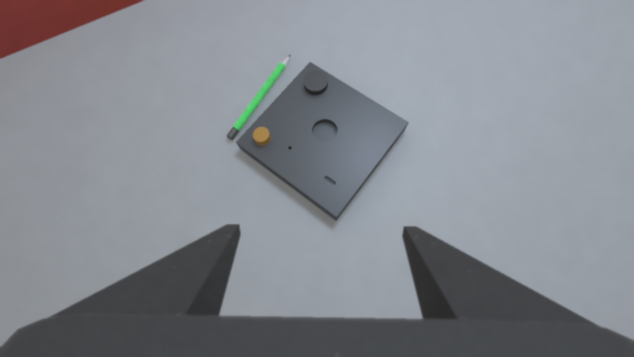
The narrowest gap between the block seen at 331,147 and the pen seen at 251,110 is 0.015 metres.
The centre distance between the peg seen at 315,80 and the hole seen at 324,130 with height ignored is 0.065 metres.
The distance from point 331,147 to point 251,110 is 0.120 metres.
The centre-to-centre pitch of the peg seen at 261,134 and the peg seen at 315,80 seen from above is 0.097 metres.
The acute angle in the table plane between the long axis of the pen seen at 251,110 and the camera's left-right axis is 60 deg.
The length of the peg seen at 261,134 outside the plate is 0.011 metres.
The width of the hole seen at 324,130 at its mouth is 0.031 metres.
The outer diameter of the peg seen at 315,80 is 0.030 metres.
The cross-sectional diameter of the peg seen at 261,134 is 0.019 metres.
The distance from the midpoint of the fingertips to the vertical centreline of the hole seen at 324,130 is 0.153 metres.
